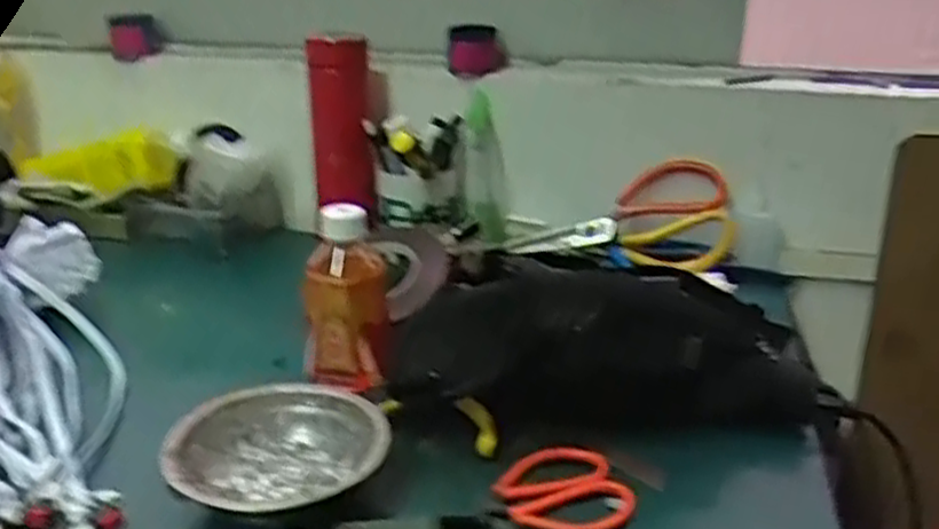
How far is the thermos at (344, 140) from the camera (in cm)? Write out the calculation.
Edge pixels: (358, 36), (368, 223)
Physical size across the line of sight ~ 18.2 cm
Size in the image = sqrt((368 - 358)**2 + (223 - 36)**2) = 187 px
Focal length ~ 860 px
Distance from the camera = focal length * physical size / size in the image = 860 * 18.2 / 187 = 83.7 cm
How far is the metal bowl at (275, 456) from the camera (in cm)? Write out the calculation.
Edge pixels: (159, 470), (392, 431)
Physical size across the line of sight ~ 14.5 cm
Size in the image = sqrt((392 - 159)**2 + (470 - 431)**2) = 236 px
Distance from the camera = focal length * physical size / size in the image = 860 * 14.5 / 236 = 52.8 cm
